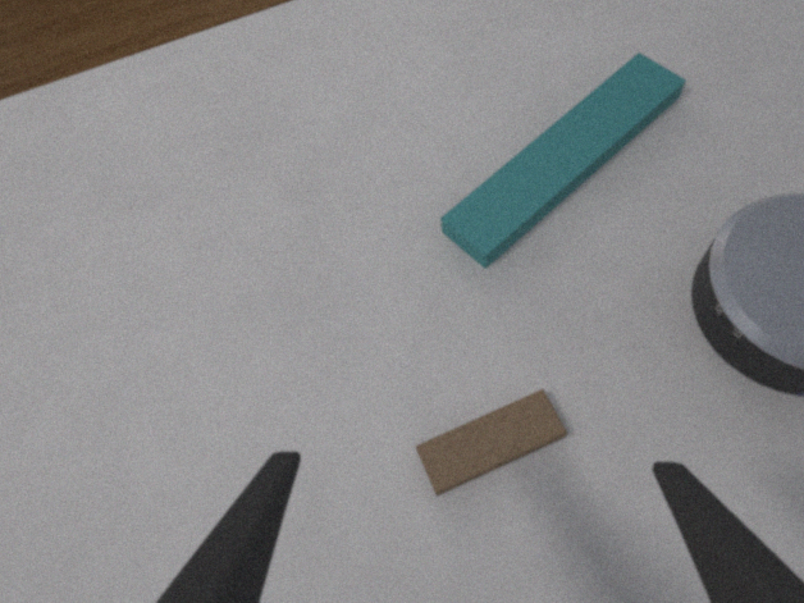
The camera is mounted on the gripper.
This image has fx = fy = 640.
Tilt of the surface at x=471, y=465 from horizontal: 1°
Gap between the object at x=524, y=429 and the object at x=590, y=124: 0.07 m
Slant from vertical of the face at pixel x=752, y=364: 0°
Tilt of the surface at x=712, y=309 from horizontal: 90°
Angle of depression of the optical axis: 63°
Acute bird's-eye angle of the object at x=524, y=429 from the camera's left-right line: 23°
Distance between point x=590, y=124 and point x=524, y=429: 0.17 m
